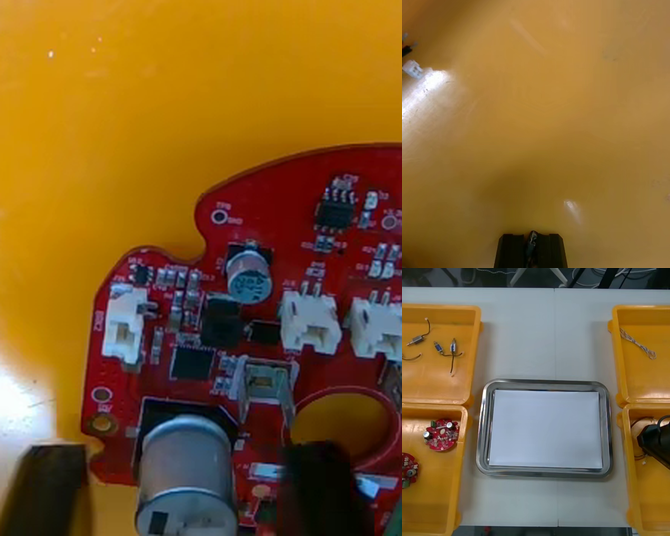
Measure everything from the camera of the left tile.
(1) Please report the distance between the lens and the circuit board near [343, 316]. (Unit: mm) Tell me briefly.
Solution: The range from the camera to the circuit board near [343, 316] is 100 mm.
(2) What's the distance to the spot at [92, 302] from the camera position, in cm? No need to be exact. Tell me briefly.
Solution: From the viewpoint of this photo, the spot at [92, 302] is 11 cm away.
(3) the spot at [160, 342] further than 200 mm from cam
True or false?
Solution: False
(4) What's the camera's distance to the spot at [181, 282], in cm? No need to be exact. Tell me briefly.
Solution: Seen from the camera, the spot at [181, 282] lies at a depth of 10 cm.
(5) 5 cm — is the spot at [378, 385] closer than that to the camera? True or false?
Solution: False
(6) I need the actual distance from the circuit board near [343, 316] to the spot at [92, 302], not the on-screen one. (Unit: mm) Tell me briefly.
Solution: The Euclidean distance from the circuit board near [343, 316] to the spot at [92, 302] measures 42 mm.
